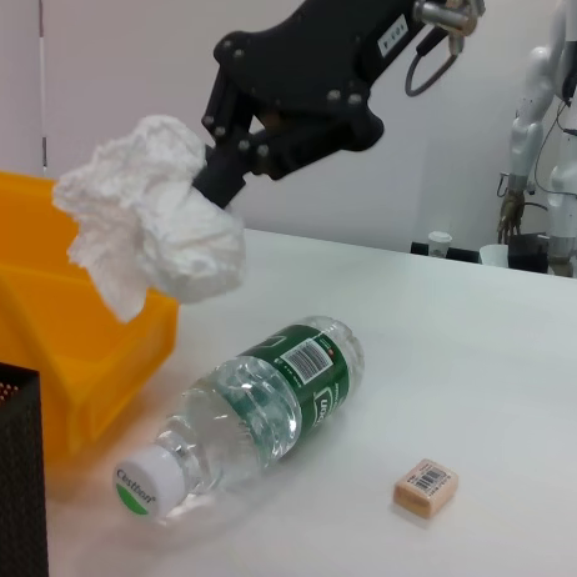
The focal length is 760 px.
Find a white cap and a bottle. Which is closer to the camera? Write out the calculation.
White cap: pixel (149, 480), depth ≈ 34.1 cm
Bottle: pixel (244, 415), depth ≈ 38.5 cm
Comparison: 34.1 < 38.5
Closer: white cap
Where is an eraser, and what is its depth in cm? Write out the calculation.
Location: (426, 488)
Endpoints: (406, 508), (446, 468)
Size in pixels = √((446 − 406)² + (508 − 468)²) = 57 px
Actual size ≈ 3.1 cm
Distance from the camera = focal length × actual size ÷ size in pixels = 760 × 3.1 ÷ 57 = 41.3 cm
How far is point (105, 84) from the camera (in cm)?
77.4
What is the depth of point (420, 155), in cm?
75.1
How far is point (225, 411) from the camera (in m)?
0.383
